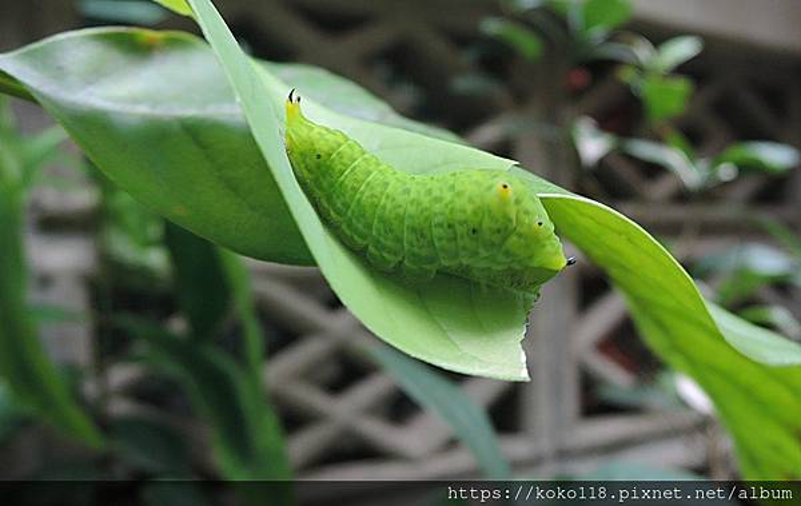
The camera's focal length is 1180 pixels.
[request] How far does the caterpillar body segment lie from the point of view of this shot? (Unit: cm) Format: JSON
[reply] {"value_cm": 13.7}
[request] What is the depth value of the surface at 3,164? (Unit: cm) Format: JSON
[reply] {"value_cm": 19.2}
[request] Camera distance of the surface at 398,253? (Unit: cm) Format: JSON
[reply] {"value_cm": 13.3}
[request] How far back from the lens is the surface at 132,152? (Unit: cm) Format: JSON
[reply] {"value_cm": 13.1}
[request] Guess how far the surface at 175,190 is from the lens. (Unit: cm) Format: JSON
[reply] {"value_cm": 13.0}
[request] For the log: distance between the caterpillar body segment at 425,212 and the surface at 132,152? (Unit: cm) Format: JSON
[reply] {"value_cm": 3.4}
